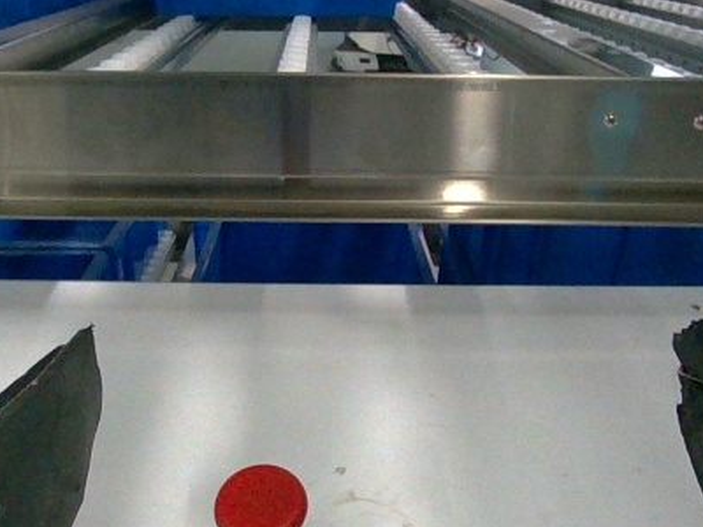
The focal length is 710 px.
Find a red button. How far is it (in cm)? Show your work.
Position in the image: (262, 501)
Edges: (215, 506), (306, 506)
Span in pixels = 306 - 215 = 91 px
Real span ≈ 3.7 cm
Distance = focal length × real span / span in pixels = 710 × 3.7 / 91 = 28.9 cm
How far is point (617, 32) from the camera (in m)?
1.023
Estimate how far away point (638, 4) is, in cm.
127.3
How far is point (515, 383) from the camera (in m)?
0.448
